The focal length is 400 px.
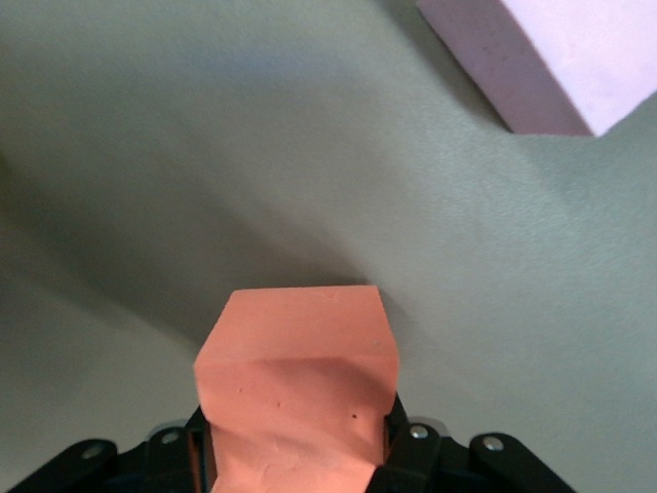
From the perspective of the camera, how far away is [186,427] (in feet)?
0.390

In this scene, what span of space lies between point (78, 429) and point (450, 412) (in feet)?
0.651

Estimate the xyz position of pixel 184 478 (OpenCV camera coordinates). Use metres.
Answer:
(-0.033, 0.052, 0.088)

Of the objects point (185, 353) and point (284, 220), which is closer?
point (284, 220)

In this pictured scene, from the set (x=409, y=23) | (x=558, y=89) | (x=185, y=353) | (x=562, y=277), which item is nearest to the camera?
(x=558, y=89)

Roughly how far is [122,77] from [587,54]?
163mm

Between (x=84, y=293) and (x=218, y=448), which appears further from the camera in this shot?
(x=84, y=293)

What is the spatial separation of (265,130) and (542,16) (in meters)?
0.104

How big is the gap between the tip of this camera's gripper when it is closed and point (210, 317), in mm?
59

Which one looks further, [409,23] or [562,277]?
[562,277]

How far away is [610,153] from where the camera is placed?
156 mm

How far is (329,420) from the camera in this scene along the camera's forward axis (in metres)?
0.119

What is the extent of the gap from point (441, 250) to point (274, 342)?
87 mm

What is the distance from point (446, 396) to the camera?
193 millimetres

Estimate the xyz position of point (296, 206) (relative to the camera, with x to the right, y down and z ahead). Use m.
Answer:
(-0.015, -0.018, 0.171)

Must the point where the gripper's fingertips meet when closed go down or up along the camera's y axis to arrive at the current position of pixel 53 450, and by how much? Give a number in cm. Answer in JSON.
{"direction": "down", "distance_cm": 5.3}

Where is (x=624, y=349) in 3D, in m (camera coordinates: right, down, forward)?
(0.134, 0.046, 0.180)

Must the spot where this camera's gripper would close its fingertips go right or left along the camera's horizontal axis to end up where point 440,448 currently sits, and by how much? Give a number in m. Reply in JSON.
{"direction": "right", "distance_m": 0.041}

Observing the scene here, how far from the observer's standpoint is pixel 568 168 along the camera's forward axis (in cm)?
15.9

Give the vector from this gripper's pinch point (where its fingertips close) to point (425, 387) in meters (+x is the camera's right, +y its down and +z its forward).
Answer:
(0.057, 0.008, 0.028)

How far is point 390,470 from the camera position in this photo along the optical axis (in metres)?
0.090

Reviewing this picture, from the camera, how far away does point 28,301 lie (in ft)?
0.636

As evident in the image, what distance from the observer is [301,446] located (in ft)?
0.399

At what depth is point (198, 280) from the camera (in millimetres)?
184

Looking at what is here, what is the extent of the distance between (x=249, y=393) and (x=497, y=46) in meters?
0.126

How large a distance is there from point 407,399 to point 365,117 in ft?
0.438

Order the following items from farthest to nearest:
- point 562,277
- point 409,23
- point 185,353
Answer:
point 185,353, point 562,277, point 409,23
